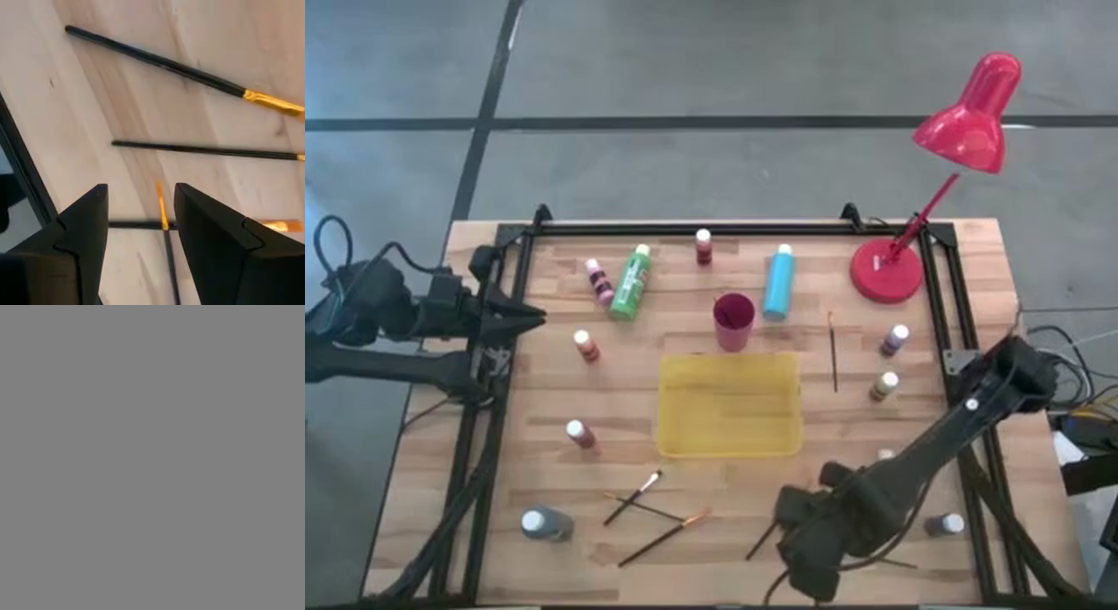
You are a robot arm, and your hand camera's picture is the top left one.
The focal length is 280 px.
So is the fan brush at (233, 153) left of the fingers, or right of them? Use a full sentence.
To reach the fan brush at (233, 153), the hand has to go right.

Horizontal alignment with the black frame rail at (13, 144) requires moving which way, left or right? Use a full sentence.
Aligning the TCP with the black frame rail at (13, 144) requires a shift to the left.

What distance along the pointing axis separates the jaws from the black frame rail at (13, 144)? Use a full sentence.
The fingertips would draw even with the black frame rail at (13, 144) after a forward move of 12cm.

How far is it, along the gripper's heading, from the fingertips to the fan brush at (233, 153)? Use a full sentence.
Moving straight along its axis, the tool tip reaches the level of the fan brush at (233, 153) after 8cm.

